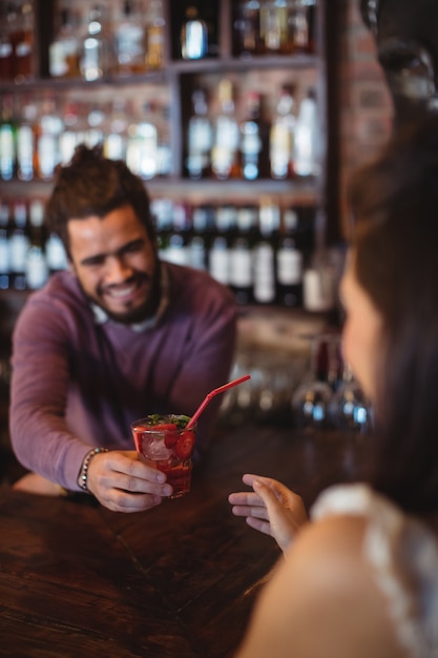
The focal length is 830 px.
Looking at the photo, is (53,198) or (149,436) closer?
(149,436)

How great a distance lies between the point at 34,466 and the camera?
73.7 inches

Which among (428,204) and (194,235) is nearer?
(428,204)

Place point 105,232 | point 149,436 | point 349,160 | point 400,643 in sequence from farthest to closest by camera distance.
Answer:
1. point 349,160
2. point 105,232
3. point 149,436
4. point 400,643

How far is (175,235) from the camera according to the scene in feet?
12.0

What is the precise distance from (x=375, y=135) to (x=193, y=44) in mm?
850

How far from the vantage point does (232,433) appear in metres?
2.50

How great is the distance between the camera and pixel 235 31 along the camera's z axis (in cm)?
343

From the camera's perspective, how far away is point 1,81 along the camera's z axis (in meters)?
3.91

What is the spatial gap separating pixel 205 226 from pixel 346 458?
1.61m

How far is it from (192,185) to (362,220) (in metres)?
2.68

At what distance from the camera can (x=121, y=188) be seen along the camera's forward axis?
217cm

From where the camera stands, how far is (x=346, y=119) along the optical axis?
339 cm

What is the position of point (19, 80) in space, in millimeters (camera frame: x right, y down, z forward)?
(-925, -1152, 3857)

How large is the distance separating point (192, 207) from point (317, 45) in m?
0.90

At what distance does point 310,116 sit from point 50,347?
5.65 feet

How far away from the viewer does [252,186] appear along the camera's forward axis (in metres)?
3.42

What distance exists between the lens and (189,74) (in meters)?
3.60

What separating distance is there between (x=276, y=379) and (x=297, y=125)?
1045mm

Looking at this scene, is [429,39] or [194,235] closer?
[429,39]

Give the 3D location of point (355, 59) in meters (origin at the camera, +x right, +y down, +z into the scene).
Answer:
(0.55, -1.08, 3.35)

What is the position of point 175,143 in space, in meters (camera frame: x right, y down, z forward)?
(-0.18, -0.78, 3.51)

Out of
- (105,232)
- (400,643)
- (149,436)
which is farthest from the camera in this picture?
(105,232)
